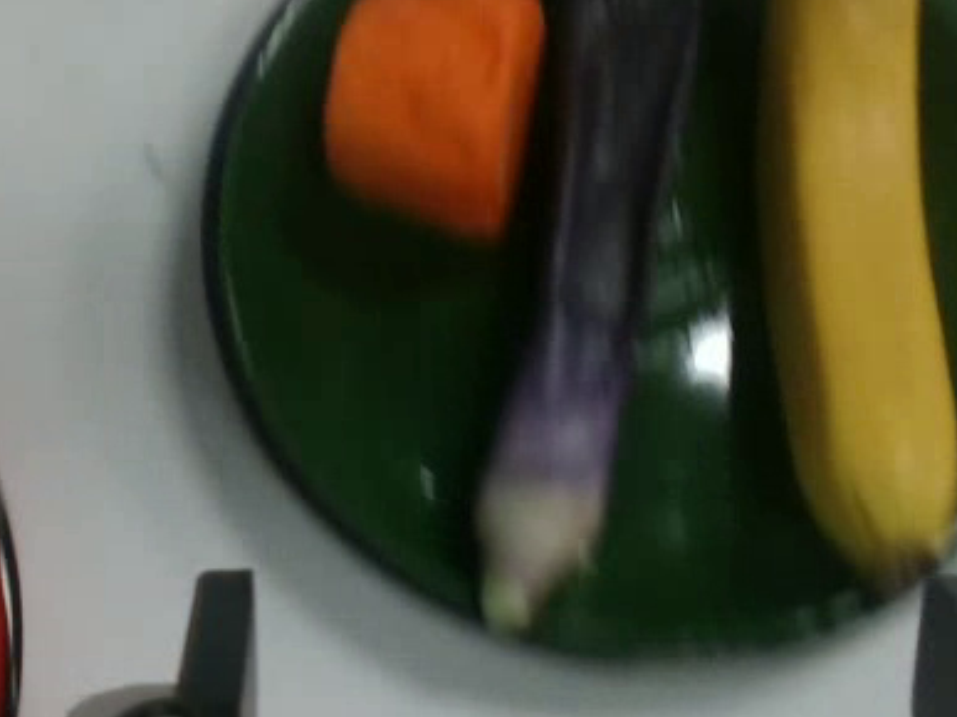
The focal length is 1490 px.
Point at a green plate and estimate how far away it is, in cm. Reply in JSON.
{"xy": [290, 369], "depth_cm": 37.9}
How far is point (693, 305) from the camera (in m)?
0.394
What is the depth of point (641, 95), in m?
0.372
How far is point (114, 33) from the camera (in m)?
0.437
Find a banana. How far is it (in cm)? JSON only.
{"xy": [859, 218], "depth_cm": 35.5}
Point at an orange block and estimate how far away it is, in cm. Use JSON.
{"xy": [436, 102], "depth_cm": 37.1}
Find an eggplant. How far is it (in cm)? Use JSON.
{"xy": [592, 268], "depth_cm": 35.8}
